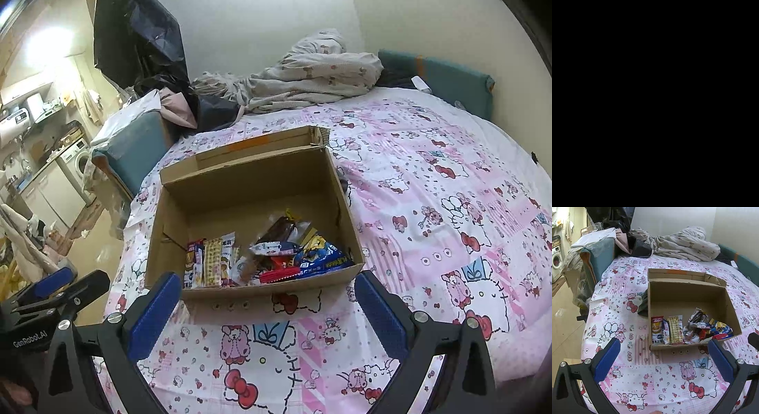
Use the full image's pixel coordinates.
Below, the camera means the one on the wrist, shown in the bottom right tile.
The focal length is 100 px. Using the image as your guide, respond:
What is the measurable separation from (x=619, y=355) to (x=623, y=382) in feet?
0.26

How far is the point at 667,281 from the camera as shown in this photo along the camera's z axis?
0.30 m

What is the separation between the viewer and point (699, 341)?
1.013 feet

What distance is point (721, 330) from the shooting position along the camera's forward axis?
0.28 meters

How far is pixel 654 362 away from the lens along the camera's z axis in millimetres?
267

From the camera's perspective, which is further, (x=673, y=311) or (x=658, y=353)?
(x=673, y=311)

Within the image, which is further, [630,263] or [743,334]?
[630,263]

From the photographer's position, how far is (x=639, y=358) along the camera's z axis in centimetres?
27.1

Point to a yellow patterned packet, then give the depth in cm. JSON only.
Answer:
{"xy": [676, 330], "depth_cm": 30.3}

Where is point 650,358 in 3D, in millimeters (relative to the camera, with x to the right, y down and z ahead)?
(-16, 136, 276)

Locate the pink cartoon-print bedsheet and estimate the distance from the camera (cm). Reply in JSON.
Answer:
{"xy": [623, 322], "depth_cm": 35.6}

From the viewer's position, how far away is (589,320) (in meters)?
0.37

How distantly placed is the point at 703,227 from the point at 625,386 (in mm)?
2047

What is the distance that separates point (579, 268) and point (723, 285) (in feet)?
2.84

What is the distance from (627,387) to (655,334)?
179mm

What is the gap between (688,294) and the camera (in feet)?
1.15

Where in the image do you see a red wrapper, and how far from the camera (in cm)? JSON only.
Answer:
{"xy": [720, 336], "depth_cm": 22.7}

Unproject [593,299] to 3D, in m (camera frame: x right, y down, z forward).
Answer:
(-0.304, -0.053, 0.438)

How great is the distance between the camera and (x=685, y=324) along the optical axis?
0.34m

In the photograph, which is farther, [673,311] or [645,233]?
[645,233]
